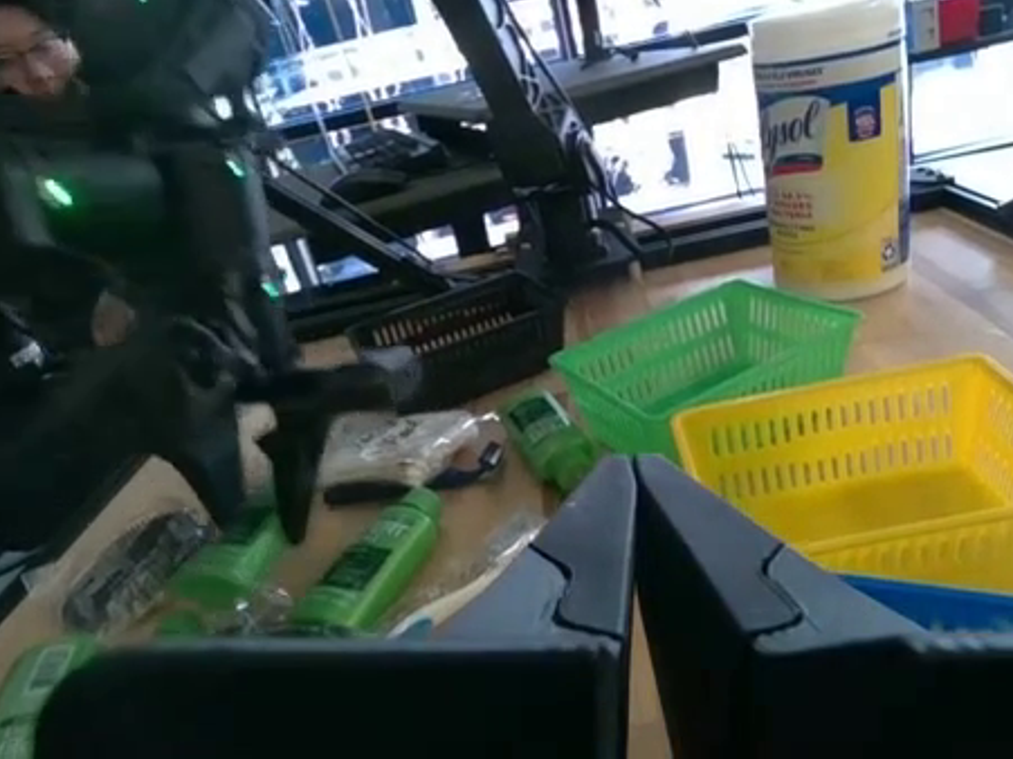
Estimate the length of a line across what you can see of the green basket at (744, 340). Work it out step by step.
Actual size ≈ 16.7 cm
Edges: (585, 419), (849, 310)
Size in the image = √((849 − 585)² + (419 − 310)²) = 286 px
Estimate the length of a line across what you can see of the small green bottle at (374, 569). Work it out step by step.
Actual size ≈ 3.4 cm
Edges: (350, 548), (401, 594)
Size in the image = √((401 − 350)² + (594 − 548)²) = 69 px
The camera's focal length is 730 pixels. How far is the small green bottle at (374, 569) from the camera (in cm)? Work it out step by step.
Distance = focal length × actual size ÷ size in the image = 730 × 3.4 ÷ 69 = 36.0 cm
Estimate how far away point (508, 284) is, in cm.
62.4
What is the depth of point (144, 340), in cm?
31.4
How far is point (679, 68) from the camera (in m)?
1.124
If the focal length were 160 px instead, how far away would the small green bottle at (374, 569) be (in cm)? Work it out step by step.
Distance = focal length × actual size ÷ size in the image = 160 × 3.4 ÷ 69 = 7.9 cm
